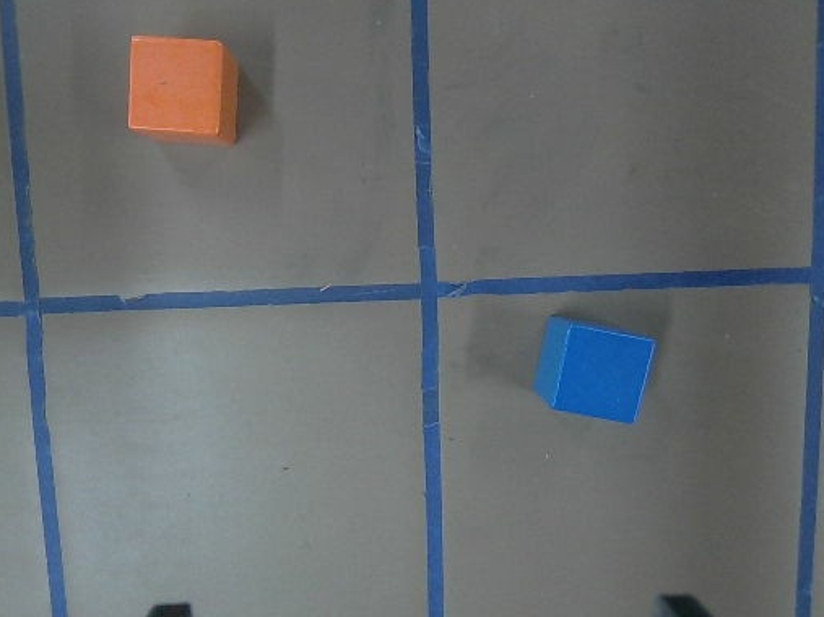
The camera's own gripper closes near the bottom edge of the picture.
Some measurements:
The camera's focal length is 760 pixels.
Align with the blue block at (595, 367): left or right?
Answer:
The lateral correction needed for the blue block at (595, 367) is to the right.
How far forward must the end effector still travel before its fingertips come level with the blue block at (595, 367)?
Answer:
Counting only the direction the gripper points, the blue block at (595, 367) is ahead of the jaw tips by 26.1 cm.
